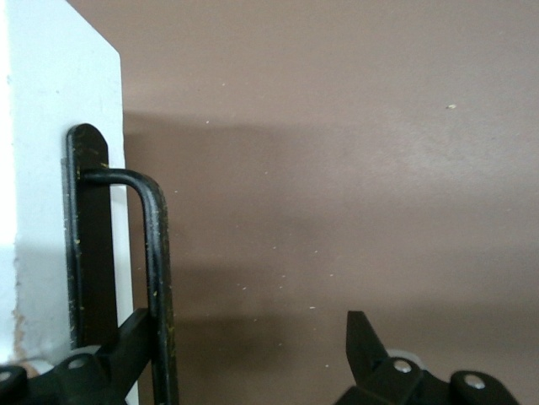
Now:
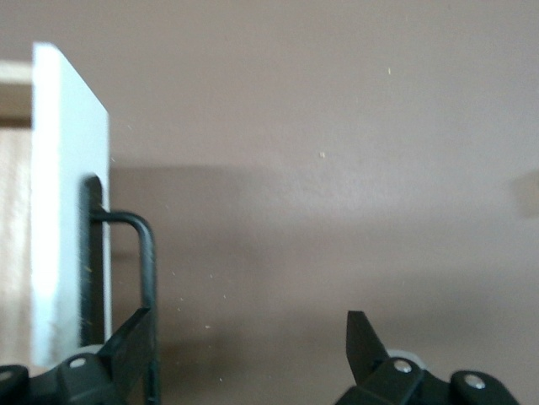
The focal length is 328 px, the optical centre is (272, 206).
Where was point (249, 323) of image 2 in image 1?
[358, 308]
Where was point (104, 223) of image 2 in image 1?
moved
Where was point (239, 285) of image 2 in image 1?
[347, 264]
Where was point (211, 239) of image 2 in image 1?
[315, 210]
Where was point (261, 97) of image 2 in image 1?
[372, 39]
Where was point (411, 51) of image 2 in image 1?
out of view
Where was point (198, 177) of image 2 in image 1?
[298, 139]
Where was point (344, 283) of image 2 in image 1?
[477, 266]
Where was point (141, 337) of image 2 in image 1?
on the gripper
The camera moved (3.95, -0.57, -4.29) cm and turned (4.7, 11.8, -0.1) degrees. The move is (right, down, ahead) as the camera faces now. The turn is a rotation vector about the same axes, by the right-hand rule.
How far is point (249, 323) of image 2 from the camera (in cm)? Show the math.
Same point in image 1: (358, 308)
Lens distortion: small
With the camera's turn undone = (358, 308) rotated by (-4.7, -11.8, 0.1) degrees = (290, 335)
Shift in x = 290 - 249 = 41 px
Pixels from centre = 290 - 272 = 18 px
Depth = (focal length · move right - pixels from centre · move ahead) / shift = (328 · 3.95 - 18 · (-4.29)) / 41 = (1295.6 - (-77.22)) / 41 = 1372.82 / 41 = 33.5 cm
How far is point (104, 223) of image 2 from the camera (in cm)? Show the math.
Same point in image 1: it moved, so can't triangulate
Depth ≈ 16.6 cm
